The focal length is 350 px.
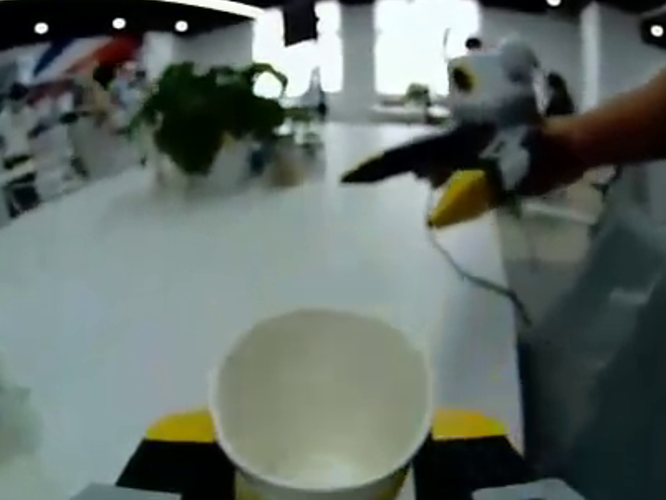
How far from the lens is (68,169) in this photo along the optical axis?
2112mm

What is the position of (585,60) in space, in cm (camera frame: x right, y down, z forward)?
(363.1, -270.4, 351.5)

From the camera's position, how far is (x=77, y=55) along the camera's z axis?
372.1 centimetres

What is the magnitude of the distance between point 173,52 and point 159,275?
6885 mm

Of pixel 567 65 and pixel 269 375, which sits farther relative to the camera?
pixel 567 65

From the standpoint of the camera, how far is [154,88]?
627mm

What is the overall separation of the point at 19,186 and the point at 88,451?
266.6 cm

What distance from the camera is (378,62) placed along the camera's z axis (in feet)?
16.01

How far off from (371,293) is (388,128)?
1.50 metres

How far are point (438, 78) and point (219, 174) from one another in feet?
16.22

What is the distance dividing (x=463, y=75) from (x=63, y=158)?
113.54 inches

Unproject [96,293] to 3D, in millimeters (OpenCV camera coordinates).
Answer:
(-300, 54, 375)

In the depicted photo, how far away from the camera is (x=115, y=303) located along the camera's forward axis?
14.00 inches

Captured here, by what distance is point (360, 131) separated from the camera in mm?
1566

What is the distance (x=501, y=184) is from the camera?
0.22 m

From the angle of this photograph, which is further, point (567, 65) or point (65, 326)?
point (567, 65)

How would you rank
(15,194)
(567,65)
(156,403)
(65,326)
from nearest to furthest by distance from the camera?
(156,403), (65,326), (15,194), (567,65)

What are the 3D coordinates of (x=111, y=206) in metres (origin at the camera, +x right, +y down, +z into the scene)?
(-0.525, -0.109, 0.720)

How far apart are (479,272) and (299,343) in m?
0.34

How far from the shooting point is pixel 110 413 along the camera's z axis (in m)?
0.22

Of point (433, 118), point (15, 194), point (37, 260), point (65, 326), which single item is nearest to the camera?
point (65, 326)

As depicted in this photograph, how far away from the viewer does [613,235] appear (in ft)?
0.73

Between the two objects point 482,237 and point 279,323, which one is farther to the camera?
point 482,237
